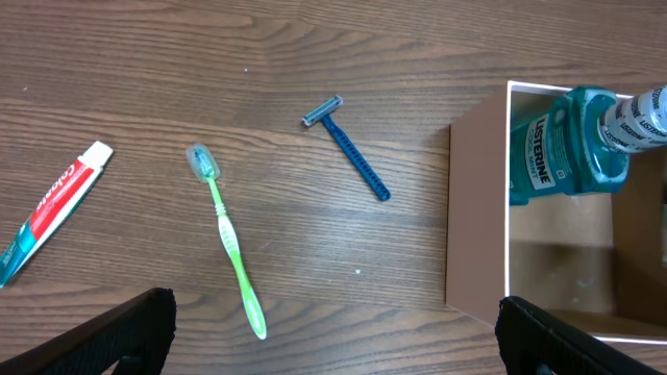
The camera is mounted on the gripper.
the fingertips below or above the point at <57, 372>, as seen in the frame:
above
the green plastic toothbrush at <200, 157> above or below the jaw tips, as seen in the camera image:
above
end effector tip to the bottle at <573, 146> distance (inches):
8.5
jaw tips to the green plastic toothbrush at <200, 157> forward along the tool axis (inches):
8.5
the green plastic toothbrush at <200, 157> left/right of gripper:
left
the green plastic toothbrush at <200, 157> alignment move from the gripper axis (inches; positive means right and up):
-4.7, -1.5
